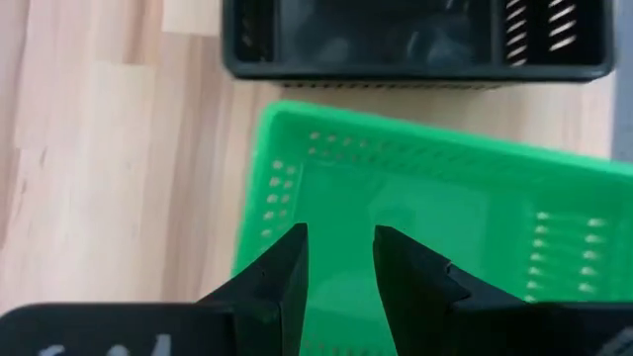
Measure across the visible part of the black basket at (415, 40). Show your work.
True size ≈ 15.7 cm
Opposite edges: (223, 43), (612, 43)
Size in the image = 612 - 223 = 389 px
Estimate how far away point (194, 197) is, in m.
0.23
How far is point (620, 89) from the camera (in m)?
0.23
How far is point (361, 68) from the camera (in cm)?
13.7
